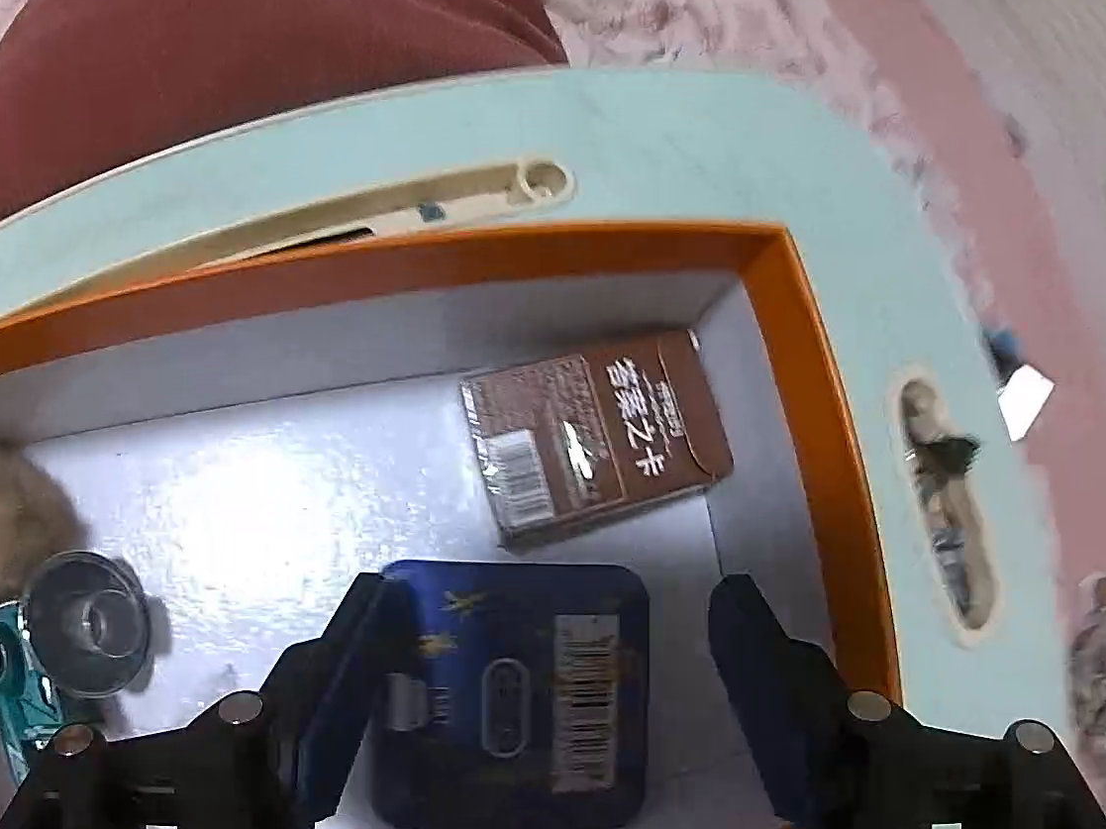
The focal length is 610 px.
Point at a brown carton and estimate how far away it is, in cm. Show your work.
Pixel: (603, 442)
Endpoints: (479, 465), (713, 402)
Apparent size = sqrt((713 - 479)^2 + (465 - 402)^2) = 242 px
Actual size: about 6.5 cm
Distance from the camera = focal length * actual size / apparent size = 610 * 6.5 / 242 = 16.4 cm
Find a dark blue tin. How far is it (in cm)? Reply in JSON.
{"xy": [524, 699], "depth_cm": 13.6}
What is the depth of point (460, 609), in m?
0.138
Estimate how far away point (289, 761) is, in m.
0.068
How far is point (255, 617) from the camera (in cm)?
14.5
